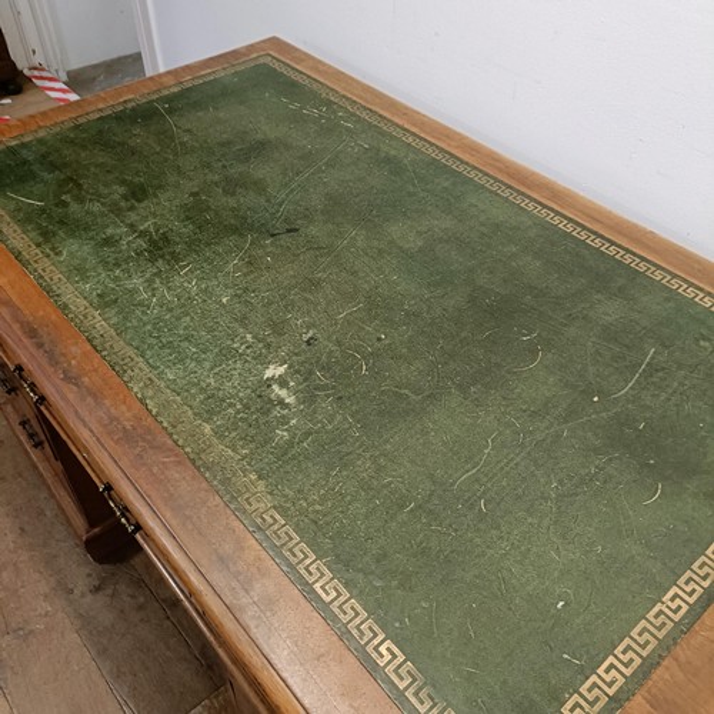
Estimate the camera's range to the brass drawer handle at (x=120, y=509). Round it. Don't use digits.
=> One hundred seventy-six centimetres.
